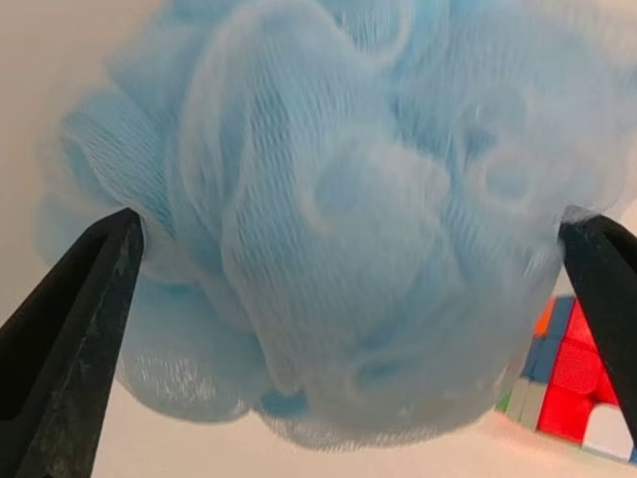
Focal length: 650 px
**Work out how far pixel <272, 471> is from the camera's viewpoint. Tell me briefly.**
The range from the camera to pixel <272, 471> is 297 mm.

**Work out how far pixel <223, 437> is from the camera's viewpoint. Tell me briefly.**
The range from the camera to pixel <223, 437> is 299 mm.

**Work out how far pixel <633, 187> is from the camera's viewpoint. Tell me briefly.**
The range from the camera to pixel <633, 187> is 318 mm.

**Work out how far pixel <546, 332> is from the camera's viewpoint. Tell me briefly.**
The range from the camera to pixel <546, 332> is 262 mm.

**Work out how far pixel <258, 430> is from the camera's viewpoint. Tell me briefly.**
The range from the camera to pixel <258, 430> is 299 mm.

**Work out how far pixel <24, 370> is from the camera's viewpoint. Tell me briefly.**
The range from the camera to pixel <24, 370> is 85 mm.

